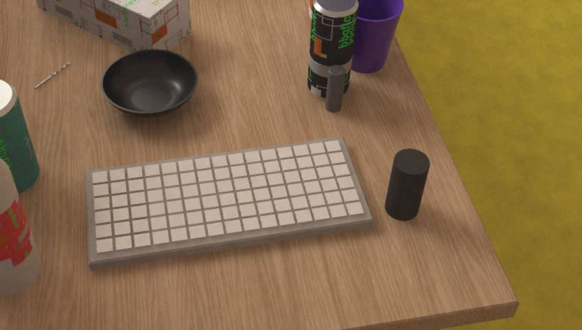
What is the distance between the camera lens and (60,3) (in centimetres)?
104.1

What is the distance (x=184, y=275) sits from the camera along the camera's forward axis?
0.787m

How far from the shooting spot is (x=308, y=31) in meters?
1.067

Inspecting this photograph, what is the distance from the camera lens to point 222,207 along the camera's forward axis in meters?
0.826

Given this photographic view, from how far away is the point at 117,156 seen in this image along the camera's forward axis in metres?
0.895

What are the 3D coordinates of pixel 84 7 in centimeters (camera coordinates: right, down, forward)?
(-27.3, -20.7, 101.7)

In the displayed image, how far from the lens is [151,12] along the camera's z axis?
3.158 feet

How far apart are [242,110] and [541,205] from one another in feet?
3.199

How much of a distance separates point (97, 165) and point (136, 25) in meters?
0.202

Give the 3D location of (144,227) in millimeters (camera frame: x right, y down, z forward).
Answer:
(-153, 66, 805)

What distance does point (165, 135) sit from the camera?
92.0cm

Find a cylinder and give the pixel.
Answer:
(335, 88)

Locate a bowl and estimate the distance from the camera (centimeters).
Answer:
(149, 82), 97.7 centimeters

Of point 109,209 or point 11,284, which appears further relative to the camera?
point 109,209

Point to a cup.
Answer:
(375,34)

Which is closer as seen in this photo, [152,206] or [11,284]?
[11,284]

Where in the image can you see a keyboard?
(222, 201)

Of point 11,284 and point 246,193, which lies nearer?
point 11,284

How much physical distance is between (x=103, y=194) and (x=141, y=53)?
22.4 centimetres

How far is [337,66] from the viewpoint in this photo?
3.027ft

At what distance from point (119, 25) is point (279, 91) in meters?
0.225
